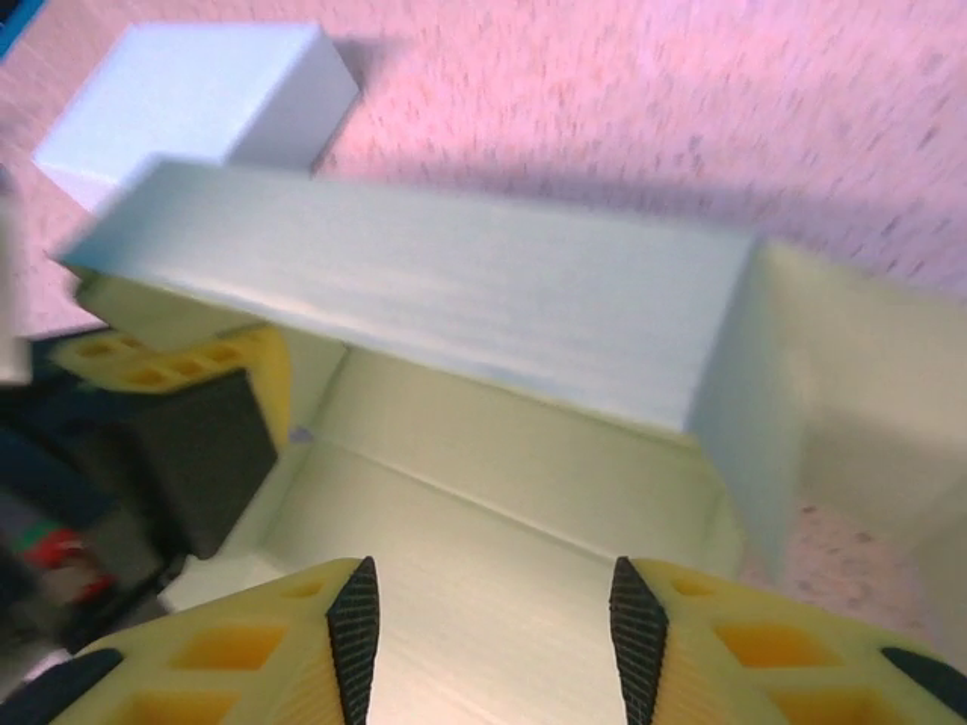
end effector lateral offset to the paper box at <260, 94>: 4.0 in to the left
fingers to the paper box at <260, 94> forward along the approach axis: 8.5 in
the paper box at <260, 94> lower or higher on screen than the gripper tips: higher
